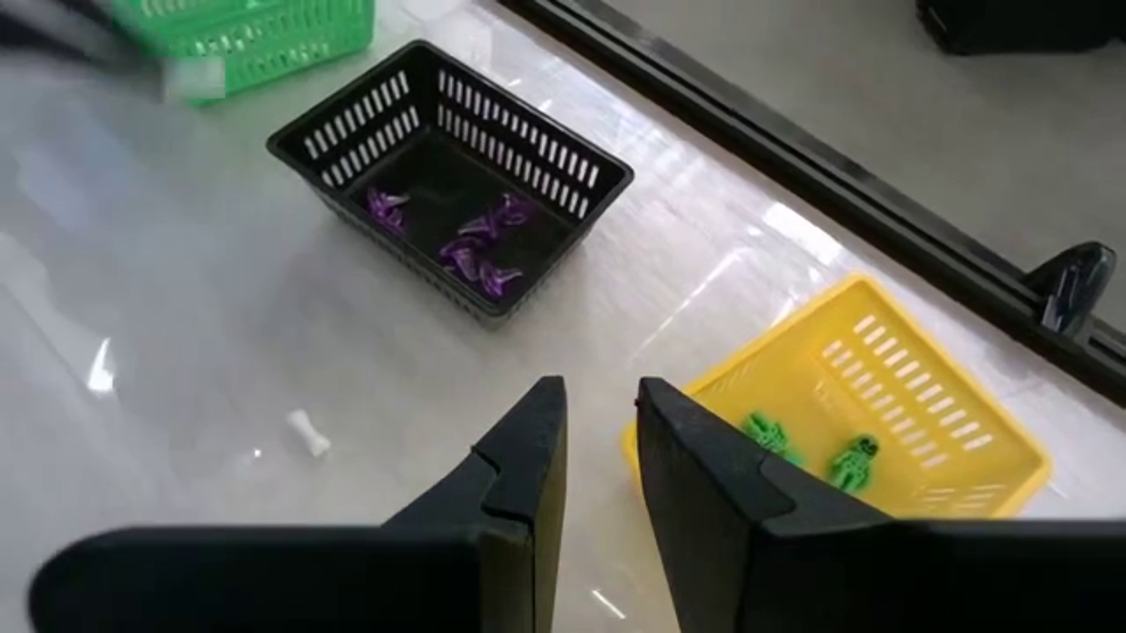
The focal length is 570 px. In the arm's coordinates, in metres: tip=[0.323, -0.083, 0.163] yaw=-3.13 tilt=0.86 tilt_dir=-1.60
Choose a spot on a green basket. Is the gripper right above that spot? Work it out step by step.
Green basket: at (271, 36)
Spot straight below the gripper: (566, 533)
Offset right in the image: about -0.182 m
Offset up in the image: about 0.277 m
Image right, in the arm's axes = (cos(yaw), sin(yaw)) = (cos(-3.13), sin(-3.13)) = (-1.000, -0.012)
Image up, in the arm's axes = (-sin(yaw), cos(yaw)) = (0.012, -1.000)
Move = offset right * image right + offset up * image up = -0.182 * (-1.000, -0.012) + 0.277 * (0.012, -1.000) = (0.185, -0.275) m
Target = tip + move = (0.323, -0.083) + (0.185, -0.275) = (0.508, -0.358) m
Distance to move = sqrt(0.185^2 + (-0.275)^2) = 0.331 m
Lined up (within 0.02 m)? 0.331 >= 0.02, so no
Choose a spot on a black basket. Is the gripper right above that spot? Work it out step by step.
Black basket: at (424, 134)
Spot straight below the gripper: (566, 533)
Offset right in the image: about -0.089 m
Offset up in the image: about 0.232 m
Image right, in the arm's axes = (cos(yaw), sin(yaw)) = (cos(-3.13), sin(-3.13)) = (-1.000, -0.012)
Image up, in the arm's axes = (-sin(yaw), cos(yaw)) = (0.012, -1.000)
Move = offset right * image right + offset up * image up = -0.089 * (-1.000, -0.012) + 0.232 * (0.012, -1.000) = (0.092, -0.231) m
Target = tip + move = (0.323, -0.083) + (0.092, -0.231) = (0.415, -0.314) m
Distance to move = sqrt(0.092^2 + (-0.231)^2) = 0.249 m
Lined up (within 0.02 m)? 0.249 >= 0.02, so no
